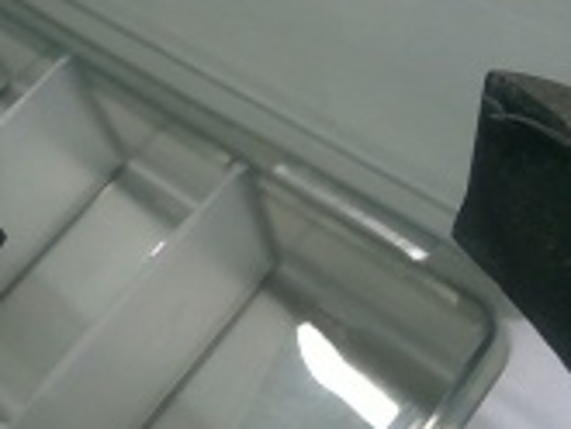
Q1. Distance of the point at column 153, row 50 from the lens?
1. 18.0 in
2. 7.9 in
3. 5.3 in
4. 11.9 in
A1. 2

Q2. What is the depth value of the point at column 209, row 236?
1. 10.5 in
2. 5.4 in
A2. 2

Q3. Q: distance between the point at column 506, row 195 and the point at column 70, row 115?
1. 7.6 in
2. 15.0 in
3. 29.2 in
4. 3.9 in
A3. 4

